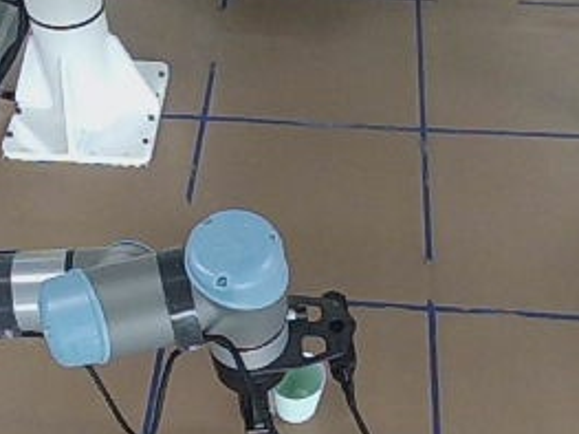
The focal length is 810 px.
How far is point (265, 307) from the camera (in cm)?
63.4
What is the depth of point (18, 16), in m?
1.32
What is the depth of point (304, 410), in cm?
110.4
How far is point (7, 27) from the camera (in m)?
1.36
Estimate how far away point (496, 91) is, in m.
1.52
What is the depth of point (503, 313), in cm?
123.4
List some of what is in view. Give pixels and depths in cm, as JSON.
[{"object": "white pedestal column with base", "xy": [84, 98], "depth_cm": 138.3}]
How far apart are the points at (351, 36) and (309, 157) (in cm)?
36.0
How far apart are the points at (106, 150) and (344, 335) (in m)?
0.81
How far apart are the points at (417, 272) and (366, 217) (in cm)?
13.7
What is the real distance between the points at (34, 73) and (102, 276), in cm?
92.6
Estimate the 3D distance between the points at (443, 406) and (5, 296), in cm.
64.8
